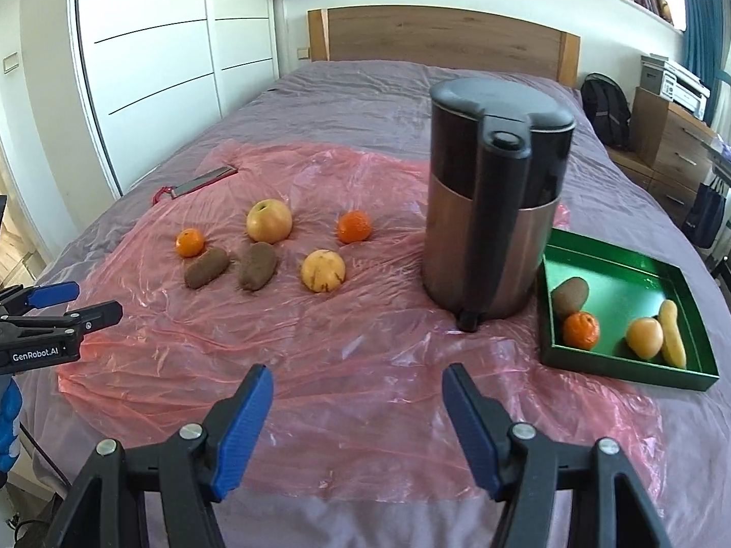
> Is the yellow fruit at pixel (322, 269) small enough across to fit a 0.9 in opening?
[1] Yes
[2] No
[2]
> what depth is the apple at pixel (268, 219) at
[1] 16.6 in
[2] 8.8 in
[1]
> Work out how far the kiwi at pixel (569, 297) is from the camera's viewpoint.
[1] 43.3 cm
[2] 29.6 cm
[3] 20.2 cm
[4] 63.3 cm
[2]
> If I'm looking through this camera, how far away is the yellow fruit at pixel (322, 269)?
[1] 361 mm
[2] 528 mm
[1]
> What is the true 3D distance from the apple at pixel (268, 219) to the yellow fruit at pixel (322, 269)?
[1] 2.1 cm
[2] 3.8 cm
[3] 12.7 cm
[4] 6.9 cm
[3]
